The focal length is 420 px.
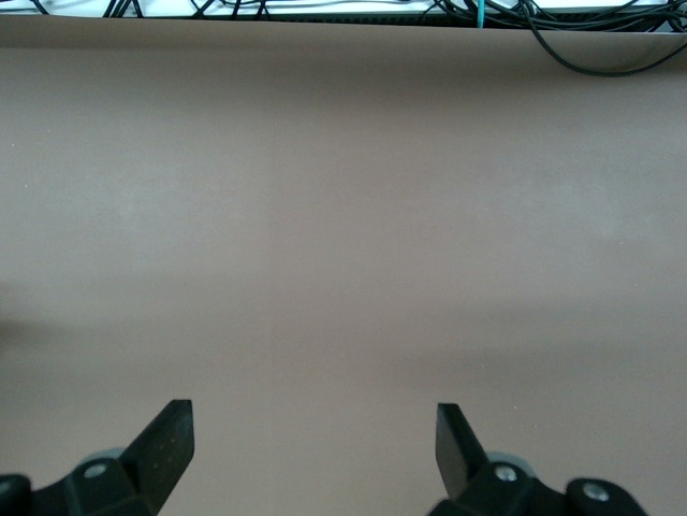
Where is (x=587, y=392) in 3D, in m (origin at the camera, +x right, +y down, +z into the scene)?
(0.351, 0.193, 0.599)

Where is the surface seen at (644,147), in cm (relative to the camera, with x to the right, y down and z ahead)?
(42.4, -15.9, 58.4)

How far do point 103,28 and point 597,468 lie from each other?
930 mm

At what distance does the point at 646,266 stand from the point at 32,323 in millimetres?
869

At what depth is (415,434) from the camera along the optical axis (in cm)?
59.3

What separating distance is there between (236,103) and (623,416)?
0.709 meters

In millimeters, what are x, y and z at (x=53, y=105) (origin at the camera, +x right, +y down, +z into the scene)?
(-395, -207, 555)

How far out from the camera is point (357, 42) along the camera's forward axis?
1.851ft

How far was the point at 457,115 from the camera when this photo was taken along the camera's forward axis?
1.881 feet

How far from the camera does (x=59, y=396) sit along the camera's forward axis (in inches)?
22.59

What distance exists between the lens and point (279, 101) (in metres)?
0.564

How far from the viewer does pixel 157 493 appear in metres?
0.121

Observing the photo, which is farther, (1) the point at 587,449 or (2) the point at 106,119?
(1) the point at 587,449

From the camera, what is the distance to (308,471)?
0.591 m

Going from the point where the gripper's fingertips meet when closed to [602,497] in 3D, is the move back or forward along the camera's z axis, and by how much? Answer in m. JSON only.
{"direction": "back", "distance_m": 0.072}

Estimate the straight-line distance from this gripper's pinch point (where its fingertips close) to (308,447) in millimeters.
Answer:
475

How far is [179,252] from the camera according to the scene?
57.0cm

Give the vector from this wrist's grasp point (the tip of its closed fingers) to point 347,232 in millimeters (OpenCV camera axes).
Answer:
(12, -97, 412)

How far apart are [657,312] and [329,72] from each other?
580 millimetres

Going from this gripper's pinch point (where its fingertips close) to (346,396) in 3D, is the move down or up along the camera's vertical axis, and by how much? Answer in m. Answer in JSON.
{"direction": "down", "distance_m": 0.133}

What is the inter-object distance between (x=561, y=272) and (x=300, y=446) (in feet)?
1.469

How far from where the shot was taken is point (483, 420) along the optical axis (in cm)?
59.5

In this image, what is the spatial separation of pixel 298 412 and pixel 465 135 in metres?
0.451
